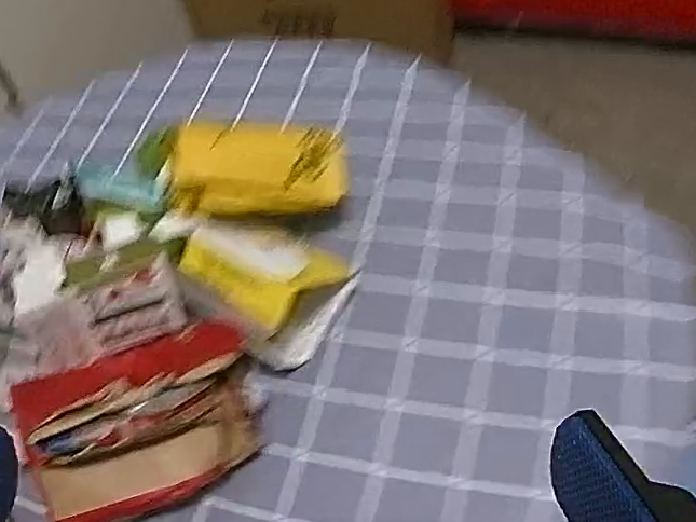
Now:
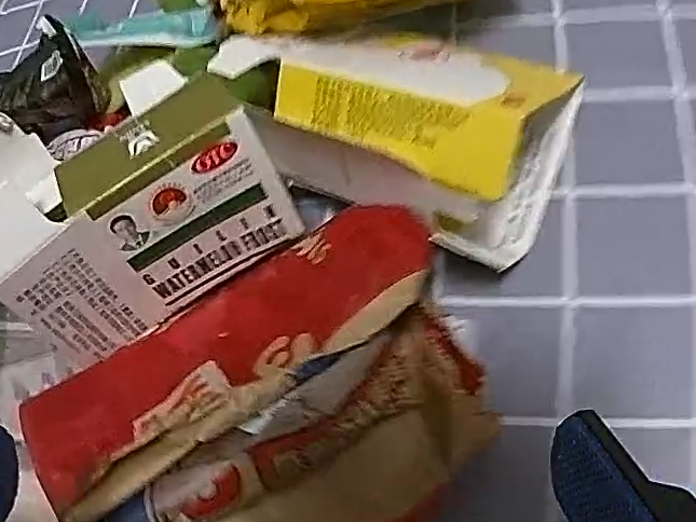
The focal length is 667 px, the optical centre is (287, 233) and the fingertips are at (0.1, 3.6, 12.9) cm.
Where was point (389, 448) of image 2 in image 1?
[198, 439]
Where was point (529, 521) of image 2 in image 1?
[270, 501]
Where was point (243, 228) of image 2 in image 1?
[150, 319]
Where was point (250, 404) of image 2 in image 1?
[134, 399]
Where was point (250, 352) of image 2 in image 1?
[140, 379]
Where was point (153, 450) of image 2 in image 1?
[83, 411]
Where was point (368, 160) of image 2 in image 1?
[221, 298]
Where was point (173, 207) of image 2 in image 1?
[117, 301]
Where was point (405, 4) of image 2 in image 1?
[272, 212]
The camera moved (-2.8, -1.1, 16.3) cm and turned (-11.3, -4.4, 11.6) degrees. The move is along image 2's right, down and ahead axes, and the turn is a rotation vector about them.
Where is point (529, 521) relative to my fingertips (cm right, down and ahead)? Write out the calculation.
Match in image 1: (270, 501)
Lens distortion: too large to triangulate
Depth by eye ≈ 15.6 cm
Right of the camera ≈ 6.4 cm
Down from the camera ≈ 7.6 cm
Offset = (right, down, depth) - fingertips = (6.4, 7.6, 15.6) - (0.1, 3.6, 12.9) = (6.3, 4.0, 2.7) cm
Between the fingers? no
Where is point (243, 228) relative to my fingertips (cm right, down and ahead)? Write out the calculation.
Match in image 1: (150, 319)
Lens distortion: small
Without the rotation = (150, 319) rotated by (11.3, 4.4, -11.6) degrees = (210, 208)
Disparity in x = 210 - 243 = -33 px
Pixels from centre = 210 - 287 = -77 px
Depth = (focal length × move right - pixels from centre × move ahead) / disparity = (667 × (-2.8) - (-77) × 16.3) / (-33) = (-1867.6 - (-1255.1)) / (-33) = -612.5 / (-33) = 18.6 cm
Right of the camera = (x - centre x) × depth / focal length = (243 - 287) × 18.6 / 667 = -1.2 cm
Down from the camera = (y - centre y) × depth / focal length = (228 - 233) × 18.6 / 667 = -0.1 cm
Offset = (right, down, depth) - fingertips = (-1.2, -0.1, 18.6) - (0.1, 3.6, 12.9) = (-1.3, -3.7, 5.7) cm
Between the fingers? no
